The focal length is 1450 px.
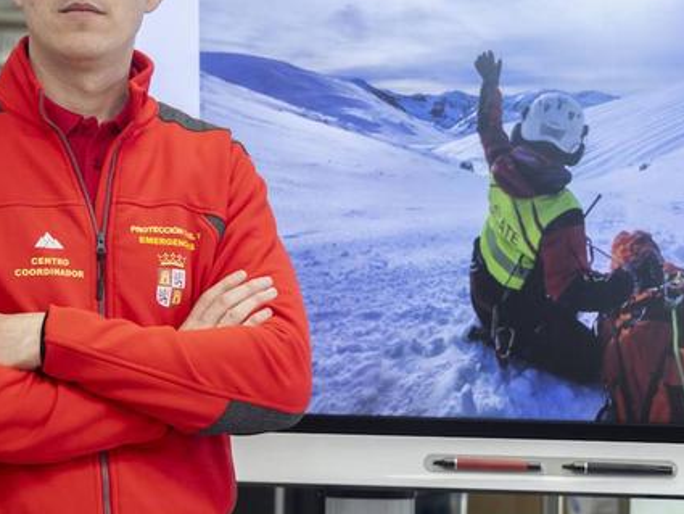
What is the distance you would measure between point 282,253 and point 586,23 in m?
0.72

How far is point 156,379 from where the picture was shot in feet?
5.54

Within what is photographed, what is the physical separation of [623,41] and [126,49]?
2.89 feet

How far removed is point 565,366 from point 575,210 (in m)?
0.25

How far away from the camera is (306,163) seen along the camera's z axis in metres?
2.37

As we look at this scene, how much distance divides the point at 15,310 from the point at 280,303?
33 centimetres

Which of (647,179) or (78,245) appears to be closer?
(78,245)

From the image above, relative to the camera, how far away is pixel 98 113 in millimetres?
1872

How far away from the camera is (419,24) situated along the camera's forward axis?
7.71 ft

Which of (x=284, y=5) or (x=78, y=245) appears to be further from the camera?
(x=284, y=5)

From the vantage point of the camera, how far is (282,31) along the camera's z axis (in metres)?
2.37

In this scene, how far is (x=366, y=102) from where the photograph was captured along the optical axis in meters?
2.36

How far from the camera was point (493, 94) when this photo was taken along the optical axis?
2342 millimetres

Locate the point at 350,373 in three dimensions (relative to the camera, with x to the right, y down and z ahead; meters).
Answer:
(0.01, 0.19, 2.36)

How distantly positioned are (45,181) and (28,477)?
0.37m

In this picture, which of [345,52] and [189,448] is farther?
[345,52]

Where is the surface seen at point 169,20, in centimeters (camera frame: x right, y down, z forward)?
(-29, -39, 239)

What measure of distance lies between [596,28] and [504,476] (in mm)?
723

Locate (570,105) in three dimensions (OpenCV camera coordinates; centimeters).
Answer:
(36, -24, 233)

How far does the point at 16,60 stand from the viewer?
1.86 metres

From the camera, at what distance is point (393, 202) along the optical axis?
2.36 meters
